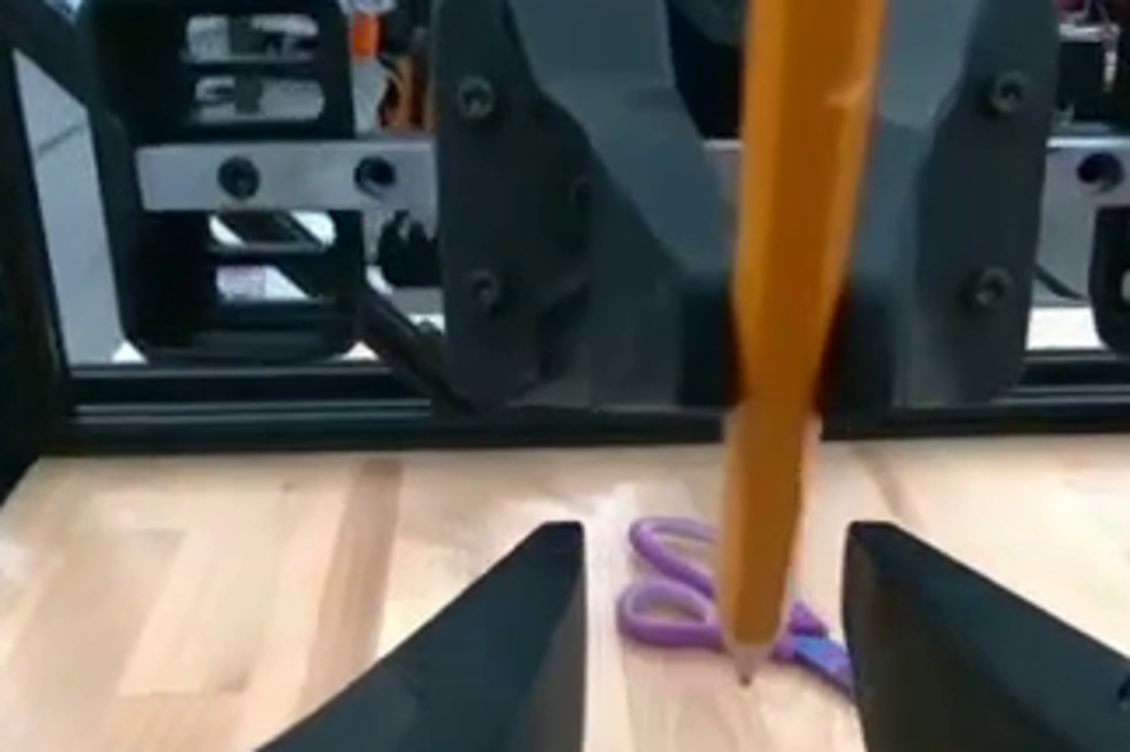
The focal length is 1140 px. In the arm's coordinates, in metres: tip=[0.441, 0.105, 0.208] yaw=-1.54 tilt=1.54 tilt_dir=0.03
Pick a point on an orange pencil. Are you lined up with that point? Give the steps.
Orange pencil: pixel (827, 71)
Where the gripper would land if it went straight down: (714, 560)
Offset right in the picture ≈ 0.003 m
Offset up in the picture ≈ -0.021 m, after correcting for the viewing angle (in raw pixels, the point is above the landing spot)
Picture right, in the arm's axes = (cos(yaw), sin(yaw)) = (cos(-1.54), sin(-1.54)) = (0.031, -1.000)
Picture up, in the arm's axes = (-sin(yaw), cos(yaw)) = (1.000, 0.031)
Move = offset right · picture right + offset up · picture up = 0.003 · (0.031, -1.000) + (-0.021) · (1.000, 0.031) = (-0.021, -0.004) m
New position = tip + move = (0.441, 0.105) + (-0.021, -0.004) = (0.420, 0.101) m
Distance to move = √((-0.021)² + (-0.004)²) = 0.021 m
Lined up (within 0.02 m)? 0.021 ≥ 0.02, so no
